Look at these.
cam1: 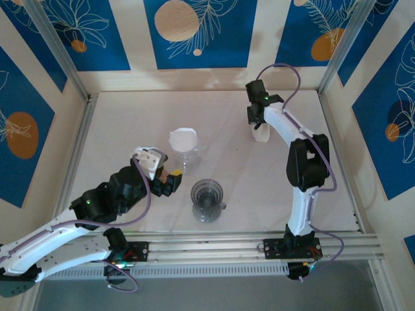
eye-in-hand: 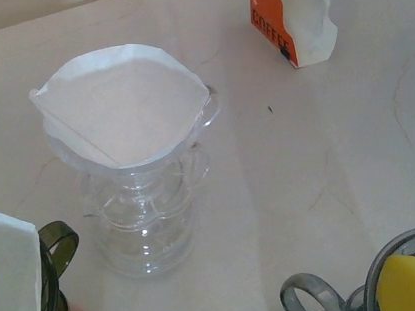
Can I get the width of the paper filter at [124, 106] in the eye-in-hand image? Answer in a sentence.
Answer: The paper filter at [124, 106] in the eye-in-hand image is approximately 3.8 in in width.
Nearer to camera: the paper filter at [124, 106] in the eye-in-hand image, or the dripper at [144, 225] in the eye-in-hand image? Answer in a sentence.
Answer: In the depth comparison of the paper filter at [124, 106] in the eye-in-hand image and the dripper at [144, 225] in the eye-in-hand image, the closer one is the paper filter.
